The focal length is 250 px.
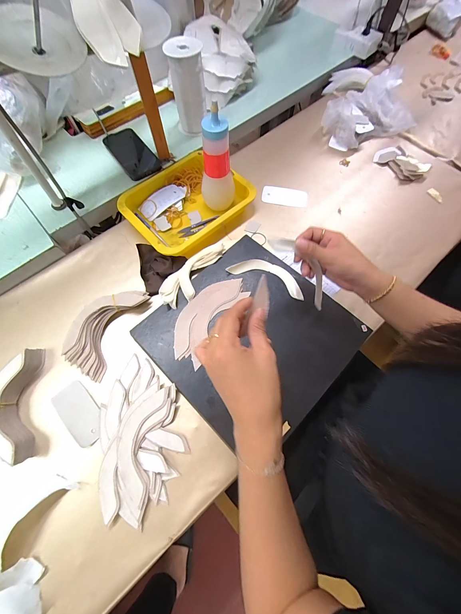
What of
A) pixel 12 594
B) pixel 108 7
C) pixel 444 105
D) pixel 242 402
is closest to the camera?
pixel 242 402

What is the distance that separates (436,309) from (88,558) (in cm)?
60.5

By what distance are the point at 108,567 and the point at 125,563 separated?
0.023 metres

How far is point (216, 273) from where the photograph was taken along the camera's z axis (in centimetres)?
49.3

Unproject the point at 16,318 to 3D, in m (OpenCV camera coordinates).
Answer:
(-0.401, 0.021, 0.477)

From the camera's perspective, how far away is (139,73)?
1.419 ft

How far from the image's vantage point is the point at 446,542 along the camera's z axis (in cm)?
14.0

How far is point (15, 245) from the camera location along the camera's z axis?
50.2 centimetres

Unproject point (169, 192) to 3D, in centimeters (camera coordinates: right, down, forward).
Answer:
(-13.7, -25.9, 57.4)

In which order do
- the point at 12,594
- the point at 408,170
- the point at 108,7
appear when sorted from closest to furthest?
the point at 12,594, the point at 108,7, the point at 408,170

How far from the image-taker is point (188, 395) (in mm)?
414

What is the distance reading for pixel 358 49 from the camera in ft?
2.373

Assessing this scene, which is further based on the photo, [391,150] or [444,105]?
[444,105]

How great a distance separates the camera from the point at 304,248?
0.379 meters

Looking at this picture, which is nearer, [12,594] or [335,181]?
[12,594]

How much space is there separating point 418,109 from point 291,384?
2.721 ft

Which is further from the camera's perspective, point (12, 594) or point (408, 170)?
point (408, 170)

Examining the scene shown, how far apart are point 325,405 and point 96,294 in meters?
0.477

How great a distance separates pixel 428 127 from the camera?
66.3 cm

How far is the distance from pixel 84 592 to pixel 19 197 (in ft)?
2.298

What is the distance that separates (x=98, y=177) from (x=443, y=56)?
1141mm

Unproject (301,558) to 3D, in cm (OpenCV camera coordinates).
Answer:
(6.8, 24.1, 24.3)

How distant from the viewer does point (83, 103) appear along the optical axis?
0.579 m
